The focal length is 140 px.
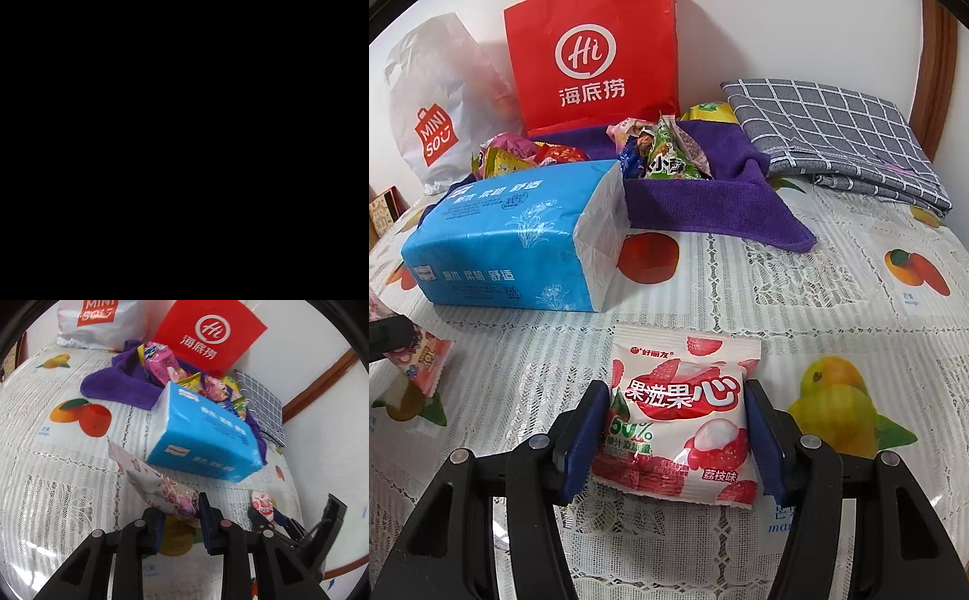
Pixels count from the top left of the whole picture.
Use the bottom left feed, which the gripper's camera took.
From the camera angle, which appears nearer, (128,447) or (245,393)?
(128,447)

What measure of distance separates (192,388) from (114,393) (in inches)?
4.24

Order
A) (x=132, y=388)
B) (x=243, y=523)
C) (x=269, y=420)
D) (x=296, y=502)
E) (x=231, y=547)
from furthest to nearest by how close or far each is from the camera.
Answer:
1. (x=269, y=420)
2. (x=296, y=502)
3. (x=243, y=523)
4. (x=132, y=388)
5. (x=231, y=547)

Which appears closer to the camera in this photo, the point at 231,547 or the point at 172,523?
the point at 231,547

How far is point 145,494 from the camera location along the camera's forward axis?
8.4 centimetres

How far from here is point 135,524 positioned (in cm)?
7.4

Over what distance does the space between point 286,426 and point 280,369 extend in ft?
1.055

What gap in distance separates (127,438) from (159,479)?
0.088 metres

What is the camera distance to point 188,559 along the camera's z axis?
0.376 feet

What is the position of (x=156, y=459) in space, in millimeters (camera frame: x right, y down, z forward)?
(-27, -1, 145)

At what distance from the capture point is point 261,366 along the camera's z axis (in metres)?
0.394

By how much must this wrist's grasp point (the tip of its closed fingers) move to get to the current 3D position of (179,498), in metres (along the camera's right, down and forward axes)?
(-0.002, -0.008, -0.033)

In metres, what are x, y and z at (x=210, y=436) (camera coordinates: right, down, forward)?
(0.027, -0.022, 0.134)

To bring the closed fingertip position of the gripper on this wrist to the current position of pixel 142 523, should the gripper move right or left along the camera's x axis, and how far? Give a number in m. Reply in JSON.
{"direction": "left", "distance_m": 0.023}

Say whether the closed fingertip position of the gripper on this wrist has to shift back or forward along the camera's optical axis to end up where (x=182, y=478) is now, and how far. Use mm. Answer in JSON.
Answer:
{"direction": "forward", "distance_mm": 35}

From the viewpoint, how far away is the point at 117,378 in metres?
0.143

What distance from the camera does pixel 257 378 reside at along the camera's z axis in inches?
17.61

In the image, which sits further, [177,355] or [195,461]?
[177,355]

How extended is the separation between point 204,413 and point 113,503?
0.416 ft

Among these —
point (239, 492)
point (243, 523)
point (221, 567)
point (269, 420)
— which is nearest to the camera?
point (221, 567)

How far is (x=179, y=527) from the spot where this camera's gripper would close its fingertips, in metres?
0.032

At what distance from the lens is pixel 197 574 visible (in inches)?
4.29

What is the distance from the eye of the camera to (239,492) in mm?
210

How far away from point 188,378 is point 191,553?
0.211 m

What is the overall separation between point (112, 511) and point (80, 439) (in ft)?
0.262

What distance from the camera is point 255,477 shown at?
26.3 cm

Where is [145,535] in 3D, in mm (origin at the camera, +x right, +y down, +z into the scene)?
(-21, 43, 70)
